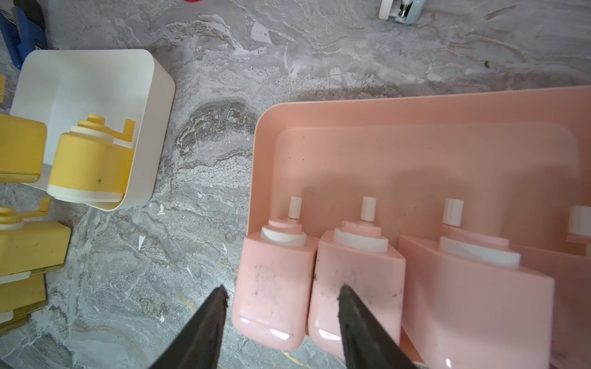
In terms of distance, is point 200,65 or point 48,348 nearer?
point 200,65

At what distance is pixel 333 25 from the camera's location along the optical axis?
0.230 meters

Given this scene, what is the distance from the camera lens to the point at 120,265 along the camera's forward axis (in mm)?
278

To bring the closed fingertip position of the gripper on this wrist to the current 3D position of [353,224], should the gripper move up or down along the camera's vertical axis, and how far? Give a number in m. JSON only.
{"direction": "up", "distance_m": 0.024}

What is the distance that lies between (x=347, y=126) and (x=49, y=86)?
0.483 metres

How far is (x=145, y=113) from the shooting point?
0.796ft

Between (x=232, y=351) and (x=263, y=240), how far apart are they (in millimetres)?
158

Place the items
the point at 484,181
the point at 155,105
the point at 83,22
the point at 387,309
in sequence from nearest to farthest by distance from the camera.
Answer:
the point at 387,309, the point at 484,181, the point at 155,105, the point at 83,22

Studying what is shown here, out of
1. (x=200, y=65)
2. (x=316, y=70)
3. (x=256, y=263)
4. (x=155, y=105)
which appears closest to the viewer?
(x=256, y=263)

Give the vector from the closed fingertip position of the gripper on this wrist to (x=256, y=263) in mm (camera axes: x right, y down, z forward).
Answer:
(-19, 2, 47)

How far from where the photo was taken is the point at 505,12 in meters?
0.187

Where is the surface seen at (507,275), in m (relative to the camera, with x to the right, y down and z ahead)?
(0.115, 0.045, 0.106)

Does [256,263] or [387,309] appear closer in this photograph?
[387,309]

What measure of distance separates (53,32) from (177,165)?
38.5 cm

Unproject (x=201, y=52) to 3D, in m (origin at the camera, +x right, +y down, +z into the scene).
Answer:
(-0.110, -0.162, 0.277)

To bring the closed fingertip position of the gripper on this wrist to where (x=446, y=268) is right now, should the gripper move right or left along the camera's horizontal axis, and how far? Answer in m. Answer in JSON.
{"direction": "right", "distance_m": 0.090}

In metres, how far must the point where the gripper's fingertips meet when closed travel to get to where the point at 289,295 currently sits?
0.044

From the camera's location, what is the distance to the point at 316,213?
0.212 metres

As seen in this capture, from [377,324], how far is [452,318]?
2.95 inches

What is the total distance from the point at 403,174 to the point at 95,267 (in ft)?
1.336

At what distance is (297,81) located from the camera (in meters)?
0.236

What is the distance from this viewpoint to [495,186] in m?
0.174

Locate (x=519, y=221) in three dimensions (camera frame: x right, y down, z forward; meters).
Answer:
(0.192, 0.030, 0.168)

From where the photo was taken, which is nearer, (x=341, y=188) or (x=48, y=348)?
(x=341, y=188)

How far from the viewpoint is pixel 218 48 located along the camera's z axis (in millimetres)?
270

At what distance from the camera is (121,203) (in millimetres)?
235

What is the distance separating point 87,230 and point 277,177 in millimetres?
298
